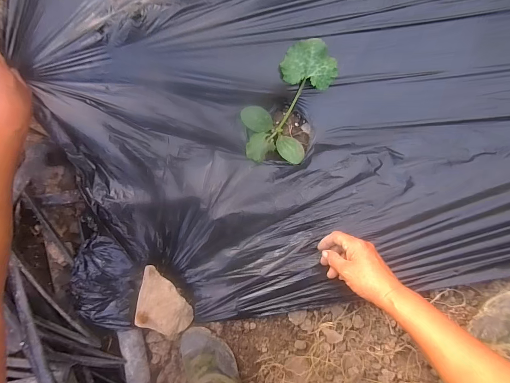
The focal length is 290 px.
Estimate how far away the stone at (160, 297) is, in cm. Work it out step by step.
Endpoints: (154, 266), (154, 330)
Real span ≈ 11.3 cm
Span in the image = 330 - 266 = 64 px
Depth = focal length × real span / span in the image = 290 × 11.3 / 64 = 51.2 cm
